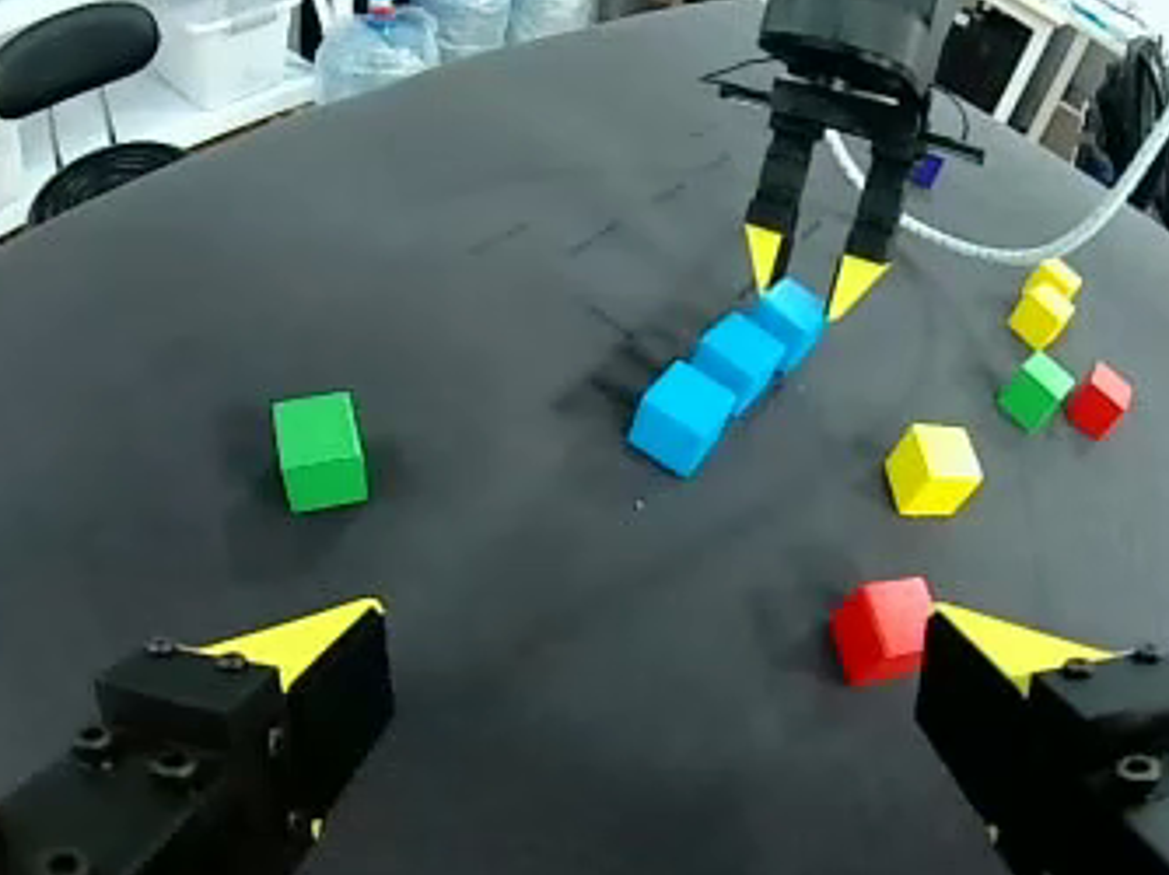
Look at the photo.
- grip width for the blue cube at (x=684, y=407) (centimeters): 3.3
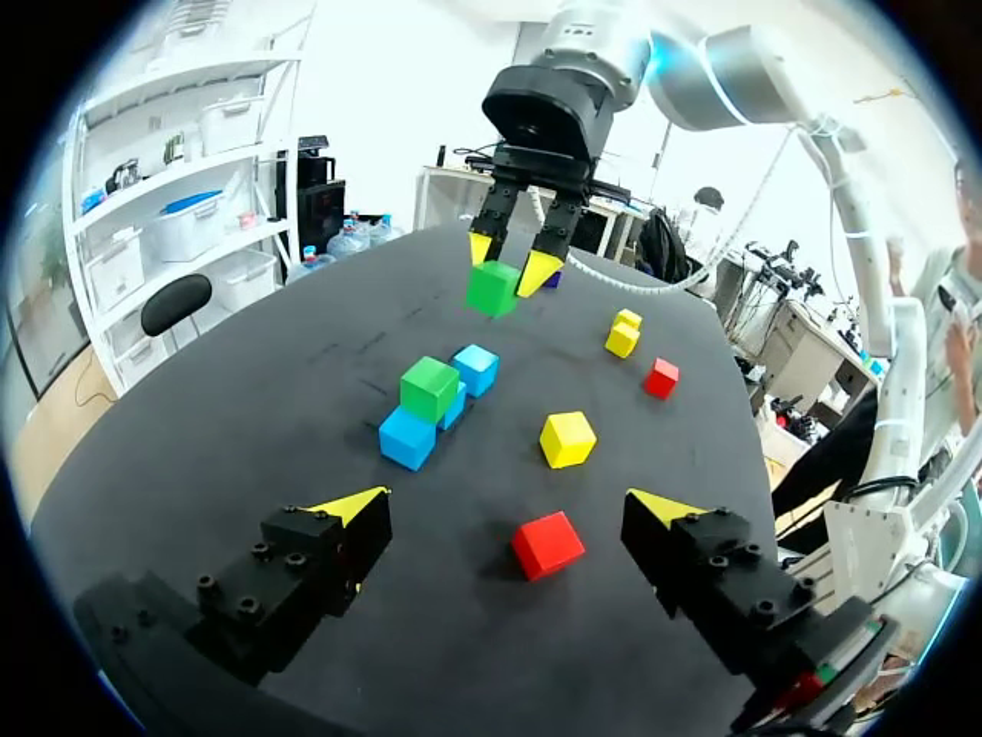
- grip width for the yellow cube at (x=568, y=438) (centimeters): 4.2
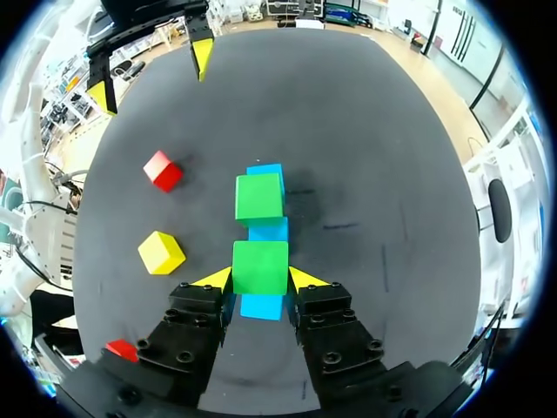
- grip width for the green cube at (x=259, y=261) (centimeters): 2.7
